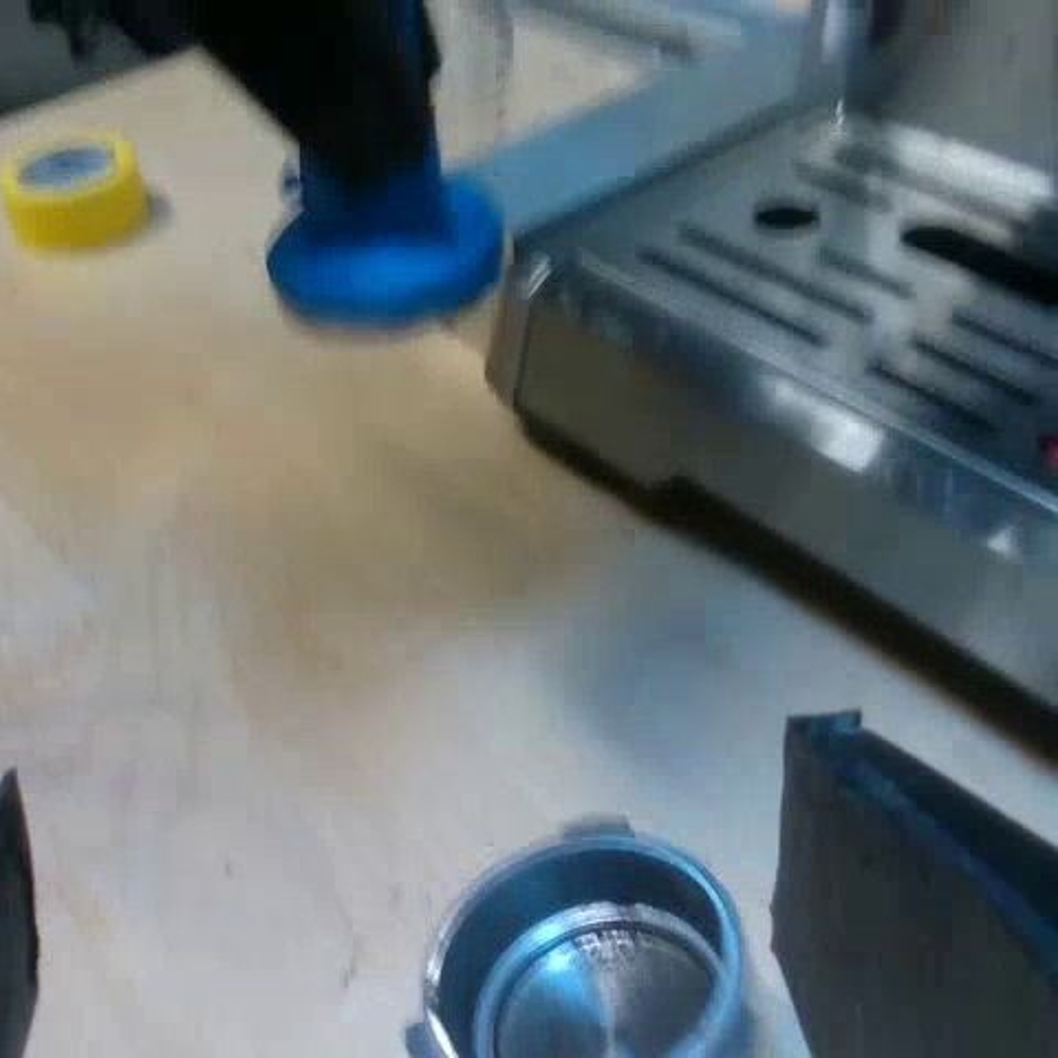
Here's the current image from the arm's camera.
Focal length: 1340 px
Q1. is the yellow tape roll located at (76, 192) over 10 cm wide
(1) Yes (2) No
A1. (2) No

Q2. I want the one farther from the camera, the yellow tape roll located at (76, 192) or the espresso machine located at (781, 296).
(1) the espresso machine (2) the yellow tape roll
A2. (2) the yellow tape roll

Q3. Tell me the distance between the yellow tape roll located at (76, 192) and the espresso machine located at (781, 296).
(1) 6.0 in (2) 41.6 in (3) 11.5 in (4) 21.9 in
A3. (3) 11.5 in

